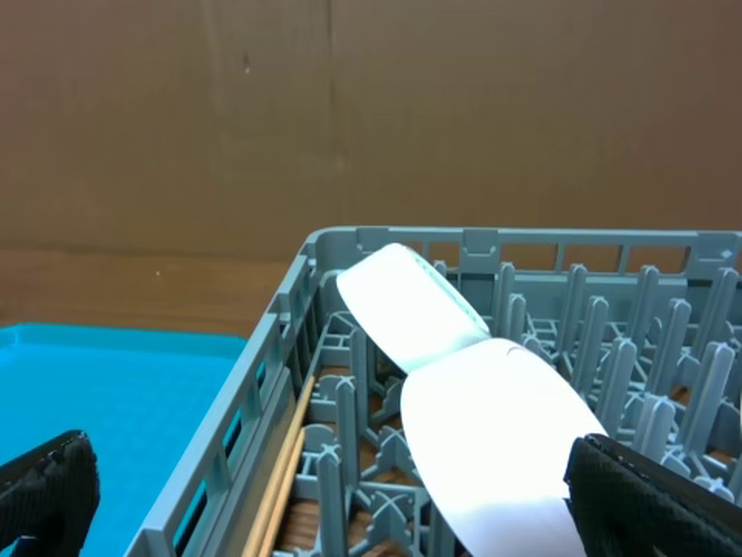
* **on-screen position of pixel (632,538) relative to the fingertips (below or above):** below
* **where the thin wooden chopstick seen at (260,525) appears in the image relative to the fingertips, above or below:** below
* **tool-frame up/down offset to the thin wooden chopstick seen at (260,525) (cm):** down: 16
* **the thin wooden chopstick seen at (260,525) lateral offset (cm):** left: 4
